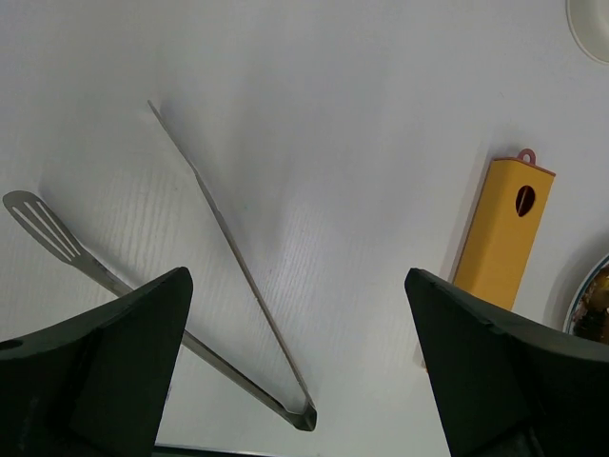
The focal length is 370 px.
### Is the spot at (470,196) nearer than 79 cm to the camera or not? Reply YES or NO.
YES

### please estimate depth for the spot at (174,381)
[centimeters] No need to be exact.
29 cm

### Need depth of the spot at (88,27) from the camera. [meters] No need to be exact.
0.25 m

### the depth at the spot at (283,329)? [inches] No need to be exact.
12 in

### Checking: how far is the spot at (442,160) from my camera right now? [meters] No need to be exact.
0.32 m

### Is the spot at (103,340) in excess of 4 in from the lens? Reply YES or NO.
NO

